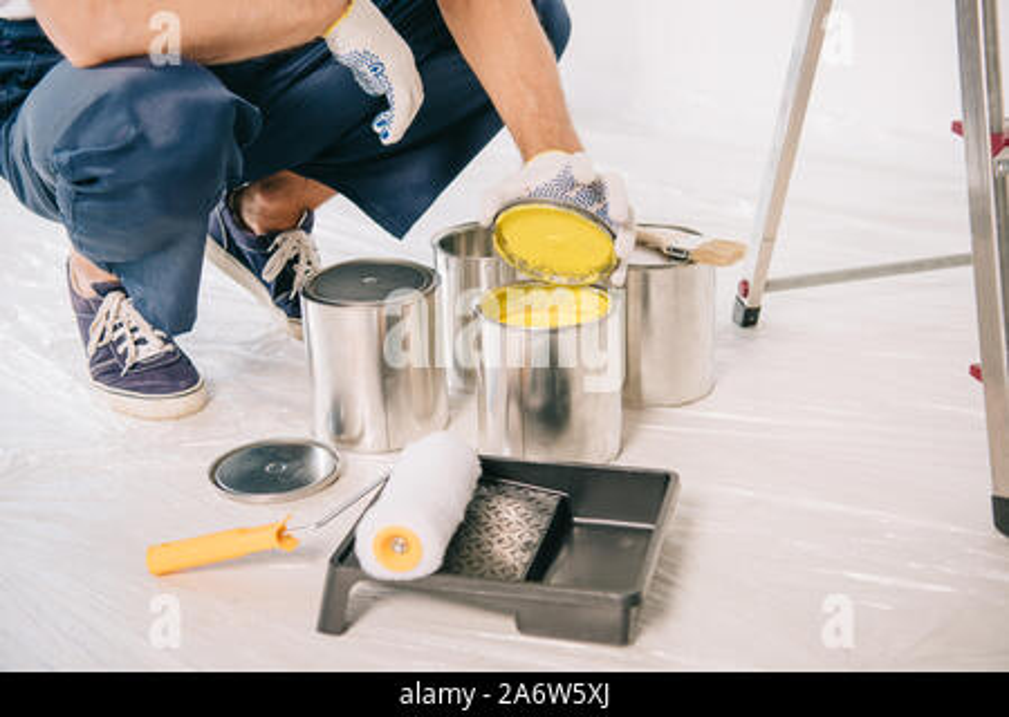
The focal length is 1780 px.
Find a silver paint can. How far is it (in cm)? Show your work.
Location: (375, 355)
Endpoints: (368, 261), (382, 451)
Size in pixels = sqrt((382 - 368)^2 + (451 - 261)^2) = 191 px
True size: about 22.2 cm
Distance = focal length * true size / size in pixels = 1780 * 22.2 / 191 = 206.9 cm
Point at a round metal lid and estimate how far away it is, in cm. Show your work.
Location: (274, 471)
Endpoints: (211, 476), (339, 464)
Size in pixels = sqrt((339 - 211)^2 + (476 - 464)^2) = 129 px
True size: about 14.7 cm
Distance = focal length * true size / size in pixels = 1780 * 14.7 / 129 = 202.8 cm
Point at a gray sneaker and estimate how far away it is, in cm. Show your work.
Location: (135, 357)
Endpoints: (68, 267), (184, 415)
Size in pixels = sqrt((184 - 68)^2 + (415 - 267)^2) = 188 px
True size: about 23.2 cm
Distance = focal length * true size / size in pixels = 1780 * 23.2 / 188 = 219.7 cm
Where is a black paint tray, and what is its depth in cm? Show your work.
Location: (552, 556)
Endpoints: (324, 601), (664, 525)
Size in pixels = sqrt((664 - 324)^2 + (601 - 525)^2) = 348 px
True size: about 36.2 cm
Distance = focal length * true size / size in pixels = 1780 * 36.2 / 348 = 185.2 cm
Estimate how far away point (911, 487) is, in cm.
196.7
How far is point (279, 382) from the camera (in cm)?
227.7
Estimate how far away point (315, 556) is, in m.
1.883
